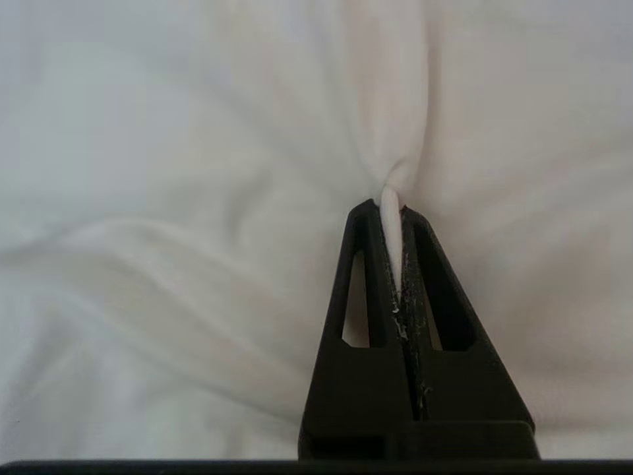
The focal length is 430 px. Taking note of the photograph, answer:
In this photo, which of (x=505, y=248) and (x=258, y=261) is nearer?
(x=505, y=248)

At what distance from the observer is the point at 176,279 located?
15.7 cm

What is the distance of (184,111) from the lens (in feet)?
0.507

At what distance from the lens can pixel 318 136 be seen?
15.1 cm

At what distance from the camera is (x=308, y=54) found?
14.9 centimetres

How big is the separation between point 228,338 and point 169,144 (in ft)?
0.236

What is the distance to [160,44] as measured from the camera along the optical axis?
155 mm

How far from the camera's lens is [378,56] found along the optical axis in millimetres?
143

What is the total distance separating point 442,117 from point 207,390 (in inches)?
5.04

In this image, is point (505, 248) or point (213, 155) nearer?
point (505, 248)

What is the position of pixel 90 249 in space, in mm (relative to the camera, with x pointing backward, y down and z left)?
(-162, 4, 82)

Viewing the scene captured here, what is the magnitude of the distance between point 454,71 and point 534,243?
2.58 inches

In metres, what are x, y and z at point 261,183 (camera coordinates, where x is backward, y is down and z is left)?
(-0.157, -0.019, 0.020)

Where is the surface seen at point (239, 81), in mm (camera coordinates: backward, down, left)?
(-157, -56, 27)

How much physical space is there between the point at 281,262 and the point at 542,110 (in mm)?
105

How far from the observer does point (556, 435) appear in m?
0.130

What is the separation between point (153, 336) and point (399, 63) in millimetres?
126

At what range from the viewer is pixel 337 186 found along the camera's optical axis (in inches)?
5.93

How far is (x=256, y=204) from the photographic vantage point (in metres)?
0.157

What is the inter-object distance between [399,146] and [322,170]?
2.9 cm

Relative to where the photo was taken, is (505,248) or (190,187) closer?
(505,248)
